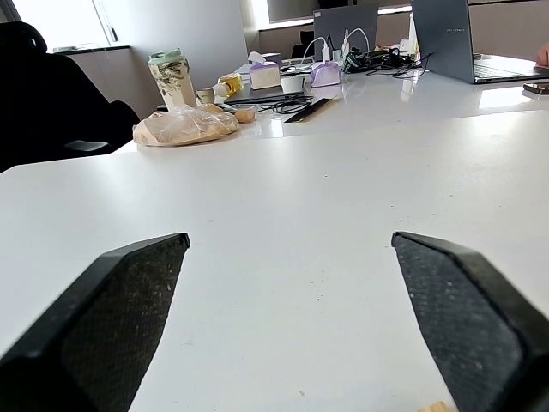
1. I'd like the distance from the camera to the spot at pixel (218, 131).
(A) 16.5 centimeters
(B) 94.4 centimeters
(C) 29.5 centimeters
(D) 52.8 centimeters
D
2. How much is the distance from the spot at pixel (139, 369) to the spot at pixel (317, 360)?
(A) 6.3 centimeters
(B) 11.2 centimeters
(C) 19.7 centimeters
B
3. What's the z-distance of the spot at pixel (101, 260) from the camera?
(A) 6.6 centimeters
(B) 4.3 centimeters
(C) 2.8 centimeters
A
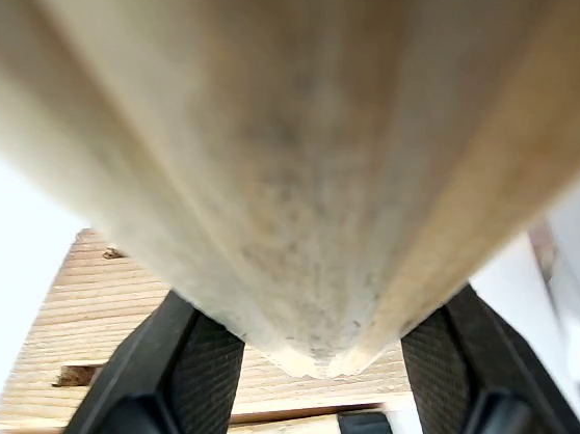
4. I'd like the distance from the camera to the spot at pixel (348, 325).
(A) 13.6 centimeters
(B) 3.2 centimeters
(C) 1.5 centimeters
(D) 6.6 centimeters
D
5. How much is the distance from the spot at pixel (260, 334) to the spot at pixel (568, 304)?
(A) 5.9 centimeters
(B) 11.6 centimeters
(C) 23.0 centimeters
C
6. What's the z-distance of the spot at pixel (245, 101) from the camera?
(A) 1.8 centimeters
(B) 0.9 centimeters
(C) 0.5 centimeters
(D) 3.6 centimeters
D
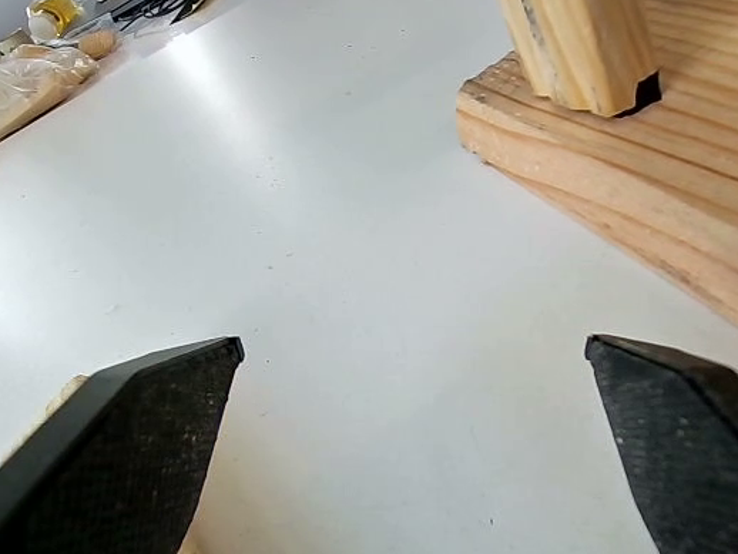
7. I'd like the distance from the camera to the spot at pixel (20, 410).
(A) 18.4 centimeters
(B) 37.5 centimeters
A
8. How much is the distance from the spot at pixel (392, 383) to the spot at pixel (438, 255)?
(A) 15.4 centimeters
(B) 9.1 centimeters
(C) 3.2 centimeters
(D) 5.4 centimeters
D
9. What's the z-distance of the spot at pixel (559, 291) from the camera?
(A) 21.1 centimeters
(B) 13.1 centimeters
B
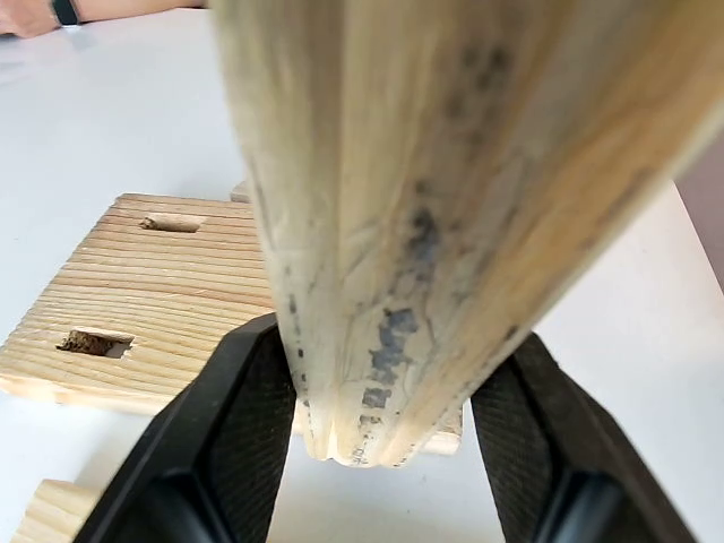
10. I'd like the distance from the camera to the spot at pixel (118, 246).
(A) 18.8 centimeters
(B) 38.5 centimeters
A
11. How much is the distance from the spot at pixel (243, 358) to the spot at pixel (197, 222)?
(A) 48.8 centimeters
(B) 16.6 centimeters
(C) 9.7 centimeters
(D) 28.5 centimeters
B
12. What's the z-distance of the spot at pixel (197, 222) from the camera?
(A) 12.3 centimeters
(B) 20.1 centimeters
B
